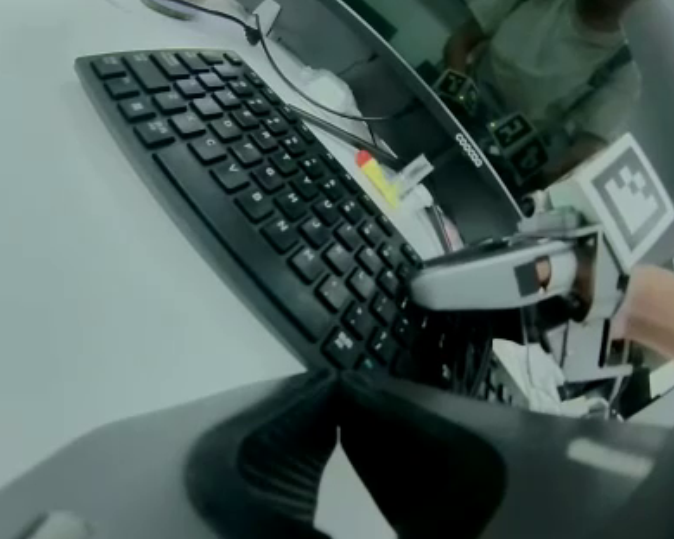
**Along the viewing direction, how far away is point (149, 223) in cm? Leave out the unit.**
9.9

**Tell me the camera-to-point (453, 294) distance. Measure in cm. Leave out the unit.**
14.0

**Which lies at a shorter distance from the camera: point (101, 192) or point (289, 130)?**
point (101, 192)

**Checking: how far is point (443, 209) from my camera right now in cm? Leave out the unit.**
40.5

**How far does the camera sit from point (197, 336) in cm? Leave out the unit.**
9.5

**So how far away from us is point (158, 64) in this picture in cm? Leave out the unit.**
10.9

